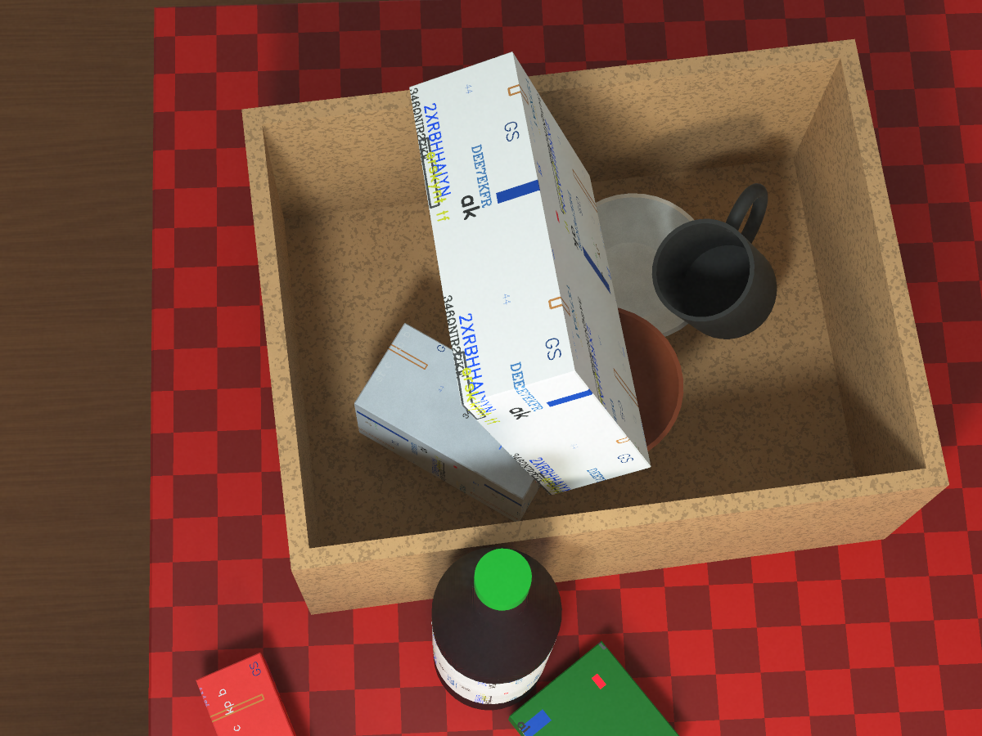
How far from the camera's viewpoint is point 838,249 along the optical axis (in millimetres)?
1254

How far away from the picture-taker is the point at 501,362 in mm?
1003

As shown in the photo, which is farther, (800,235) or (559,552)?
(800,235)

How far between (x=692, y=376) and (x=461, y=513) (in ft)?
0.63

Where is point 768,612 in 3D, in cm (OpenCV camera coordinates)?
(19.0, 16.8, 125.6)

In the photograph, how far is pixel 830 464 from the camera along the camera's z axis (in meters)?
1.28

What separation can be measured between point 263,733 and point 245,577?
0.388 feet

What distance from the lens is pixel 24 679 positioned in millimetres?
1996

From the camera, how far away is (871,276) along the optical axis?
118.0 centimetres

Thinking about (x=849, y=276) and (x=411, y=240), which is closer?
(x=849, y=276)

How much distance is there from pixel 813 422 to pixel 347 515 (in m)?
0.33

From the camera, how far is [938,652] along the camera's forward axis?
1251 mm

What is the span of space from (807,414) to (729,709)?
215mm

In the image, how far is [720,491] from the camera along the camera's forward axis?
1.28 m

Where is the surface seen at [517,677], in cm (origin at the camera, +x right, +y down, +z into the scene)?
(1.6, 18.2, 107.7)

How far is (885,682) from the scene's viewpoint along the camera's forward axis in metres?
1.25

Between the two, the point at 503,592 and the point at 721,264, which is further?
the point at 721,264
